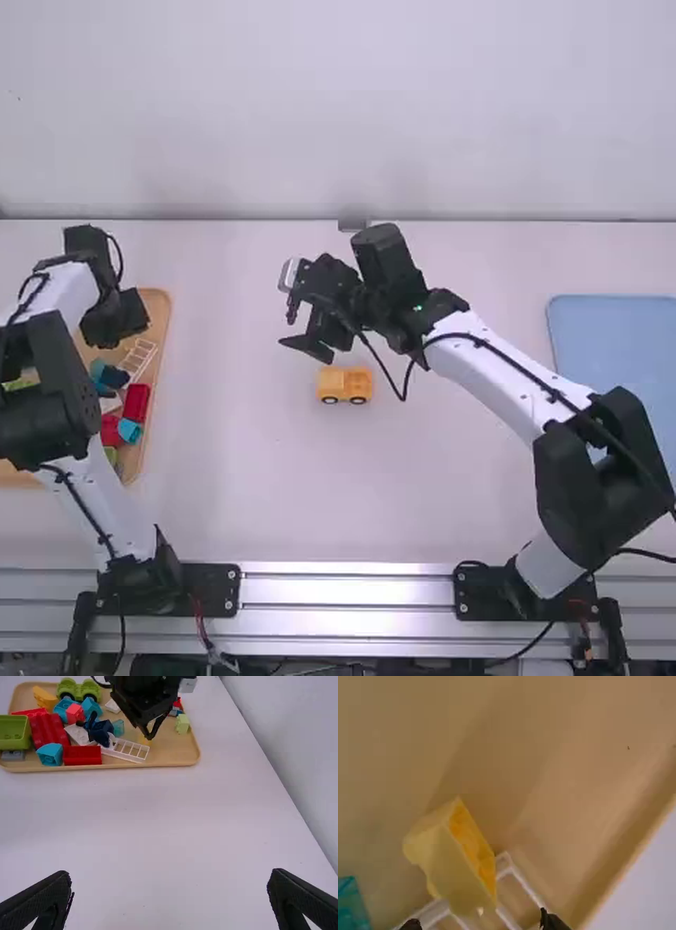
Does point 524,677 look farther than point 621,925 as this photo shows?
No

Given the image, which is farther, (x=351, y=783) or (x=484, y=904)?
(x=351, y=783)

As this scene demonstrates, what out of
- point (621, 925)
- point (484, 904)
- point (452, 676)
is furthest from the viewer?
point (621, 925)

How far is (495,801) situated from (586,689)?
0.06 m

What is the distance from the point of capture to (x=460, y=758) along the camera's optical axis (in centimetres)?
13.2

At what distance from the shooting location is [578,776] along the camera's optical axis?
0.14 meters

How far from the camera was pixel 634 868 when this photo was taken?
147 mm

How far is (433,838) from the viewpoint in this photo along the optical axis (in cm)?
8.8

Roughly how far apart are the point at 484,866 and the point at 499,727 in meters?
0.06

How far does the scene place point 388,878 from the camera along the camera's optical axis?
0.14 m

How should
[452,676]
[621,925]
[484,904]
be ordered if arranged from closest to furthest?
1. [484,904]
2. [452,676]
3. [621,925]

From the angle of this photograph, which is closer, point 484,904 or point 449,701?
point 484,904

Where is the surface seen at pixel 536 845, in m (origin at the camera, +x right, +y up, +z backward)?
(0.013, -0.019, -0.140)

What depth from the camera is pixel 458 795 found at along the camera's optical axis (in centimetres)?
13.4

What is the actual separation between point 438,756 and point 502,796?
0.107ft

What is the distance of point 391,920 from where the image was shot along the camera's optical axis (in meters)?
0.14

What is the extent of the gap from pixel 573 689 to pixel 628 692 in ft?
0.07

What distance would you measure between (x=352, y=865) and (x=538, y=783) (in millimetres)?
93

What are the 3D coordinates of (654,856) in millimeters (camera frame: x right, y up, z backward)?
(68, -25, -146)

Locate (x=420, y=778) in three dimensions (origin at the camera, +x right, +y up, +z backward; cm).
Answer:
(-3.7, 1.1, -13.2)

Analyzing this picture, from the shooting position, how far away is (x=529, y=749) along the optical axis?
0.435 ft

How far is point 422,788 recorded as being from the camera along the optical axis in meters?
0.13
